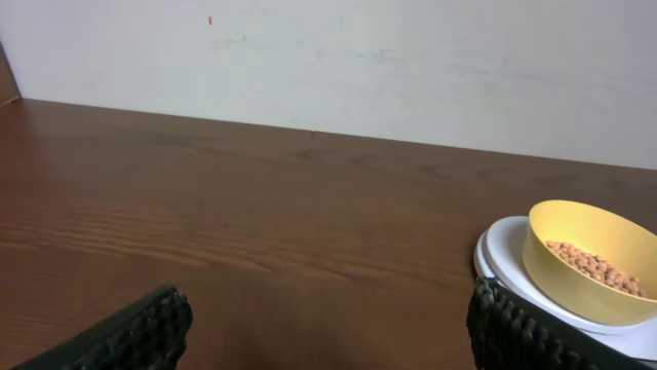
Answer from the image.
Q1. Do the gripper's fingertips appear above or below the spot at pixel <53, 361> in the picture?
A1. Above

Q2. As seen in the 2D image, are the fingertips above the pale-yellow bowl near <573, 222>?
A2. No

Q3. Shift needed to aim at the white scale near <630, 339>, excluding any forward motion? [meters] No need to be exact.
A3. Right: 0.24 metres, then down: 0.16 metres

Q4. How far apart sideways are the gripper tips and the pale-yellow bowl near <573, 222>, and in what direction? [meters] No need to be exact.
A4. Right: 0.24 metres

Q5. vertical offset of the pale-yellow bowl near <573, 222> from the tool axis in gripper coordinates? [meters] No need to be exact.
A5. Down: 0.10 metres

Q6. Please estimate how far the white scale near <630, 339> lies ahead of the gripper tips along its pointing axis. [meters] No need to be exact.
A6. 0.12 metres

